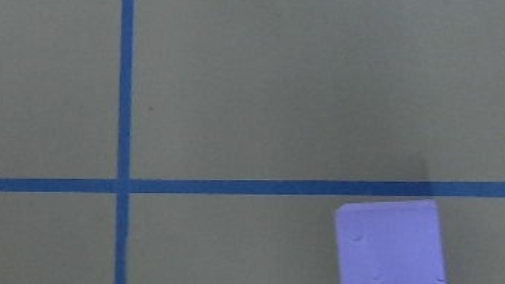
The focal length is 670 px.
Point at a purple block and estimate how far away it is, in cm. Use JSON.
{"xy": [390, 255], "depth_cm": 39.5}
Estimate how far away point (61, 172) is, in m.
0.507
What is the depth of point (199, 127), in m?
0.490
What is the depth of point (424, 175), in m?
0.454
